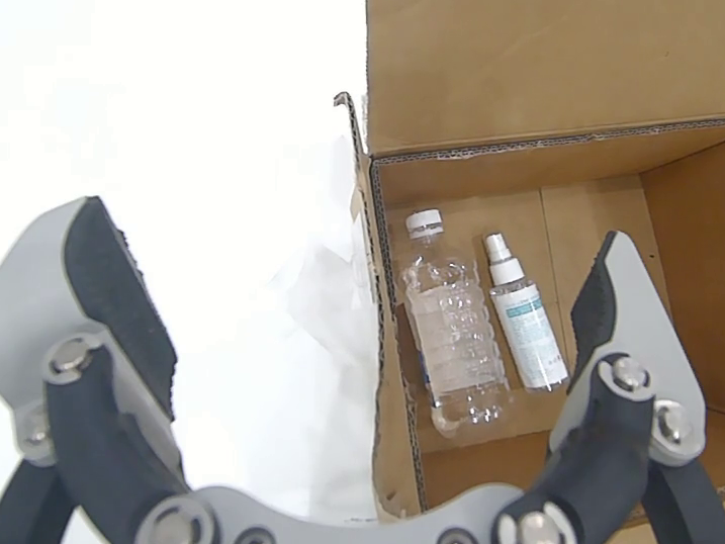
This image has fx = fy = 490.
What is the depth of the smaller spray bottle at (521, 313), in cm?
41.1
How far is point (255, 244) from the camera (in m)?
0.44
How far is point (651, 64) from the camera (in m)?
0.28
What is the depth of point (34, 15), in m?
0.45
